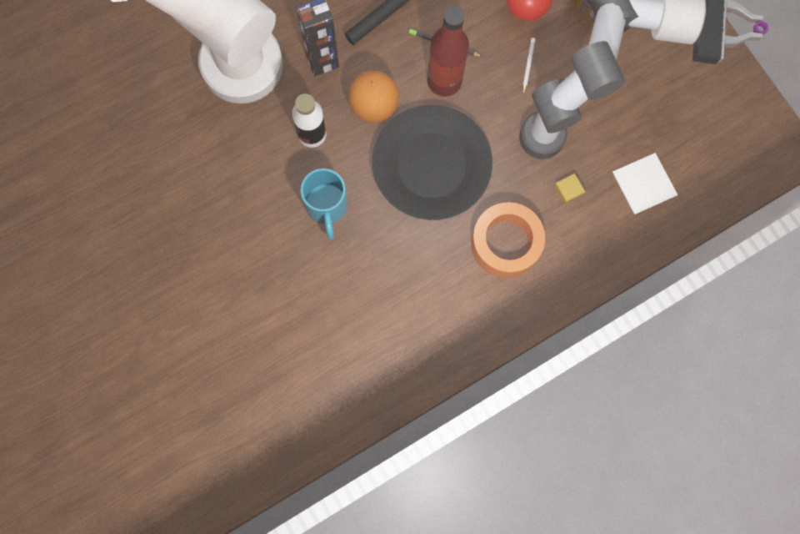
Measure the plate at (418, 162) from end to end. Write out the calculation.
Real size: about 19.8 cm
Edges: (372, 162), (492, 162)
Size in pixels = 492 - 372 = 120 px
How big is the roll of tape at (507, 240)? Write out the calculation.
Real size: about 12.2 cm
Edges: (491, 274), (524, 206)
Size in pixels = sqrt((524 - 491)^2 + (274 - 206)^2) = 76 px
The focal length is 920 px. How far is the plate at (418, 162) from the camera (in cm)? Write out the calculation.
Depth = focal length * real size / size in pixels = 920 * 19.8 / 120 = 151.8 cm
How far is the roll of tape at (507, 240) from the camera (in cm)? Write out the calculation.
Depth = focal length * real size / size in pixels = 920 * 12.2 / 76 = 147.7 cm
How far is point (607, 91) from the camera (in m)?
1.32
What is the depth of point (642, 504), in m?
2.20
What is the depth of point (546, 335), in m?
1.48
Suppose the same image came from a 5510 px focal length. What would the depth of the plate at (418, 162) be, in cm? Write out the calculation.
Depth = focal length * real size / size in pixels = 5510 * 19.8 / 120 = 909.1 cm
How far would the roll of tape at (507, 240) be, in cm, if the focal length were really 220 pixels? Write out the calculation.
Depth = focal length * real size / size in pixels = 220 * 12.2 / 76 = 35.3 cm
